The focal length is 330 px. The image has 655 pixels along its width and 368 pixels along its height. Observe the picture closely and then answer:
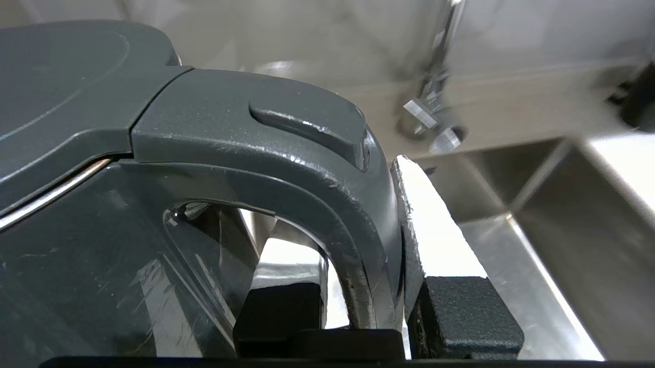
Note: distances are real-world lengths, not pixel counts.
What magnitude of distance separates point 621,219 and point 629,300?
0.389 ft

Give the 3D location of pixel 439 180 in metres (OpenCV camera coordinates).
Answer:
(0.179, -0.012, 0.535)

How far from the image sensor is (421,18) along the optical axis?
1.374 feet

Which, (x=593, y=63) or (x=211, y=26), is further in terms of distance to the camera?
(x=593, y=63)

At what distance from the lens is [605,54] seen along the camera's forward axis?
555 mm

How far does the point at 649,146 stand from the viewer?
49.7cm

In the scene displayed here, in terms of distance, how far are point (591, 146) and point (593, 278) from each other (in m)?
0.208

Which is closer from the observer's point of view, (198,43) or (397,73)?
(198,43)

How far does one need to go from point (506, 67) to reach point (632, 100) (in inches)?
7.59

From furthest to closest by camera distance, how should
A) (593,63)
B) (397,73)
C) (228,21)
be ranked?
(593,63)
(397,73)
(228,21)

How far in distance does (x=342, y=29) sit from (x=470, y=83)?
9.64 inches

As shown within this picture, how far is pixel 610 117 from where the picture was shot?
53.5 cm

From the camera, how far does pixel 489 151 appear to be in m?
0.504

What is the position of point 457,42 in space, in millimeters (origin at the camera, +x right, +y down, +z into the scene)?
(183, -208, 469)

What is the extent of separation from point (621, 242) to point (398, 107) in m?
0.373

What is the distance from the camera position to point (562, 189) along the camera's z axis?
1.798 feet

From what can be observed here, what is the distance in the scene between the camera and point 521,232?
65.1cm

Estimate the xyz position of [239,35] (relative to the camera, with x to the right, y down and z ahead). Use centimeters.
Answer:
(-10.4, -17.8, 38.4)

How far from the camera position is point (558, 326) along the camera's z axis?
55.4 centimetres

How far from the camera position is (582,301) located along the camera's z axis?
0.543 meters

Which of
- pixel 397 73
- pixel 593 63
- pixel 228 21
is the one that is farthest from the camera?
pixel 593 63

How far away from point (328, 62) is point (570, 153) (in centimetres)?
41.1

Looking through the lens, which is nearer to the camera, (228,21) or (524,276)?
(228,21)
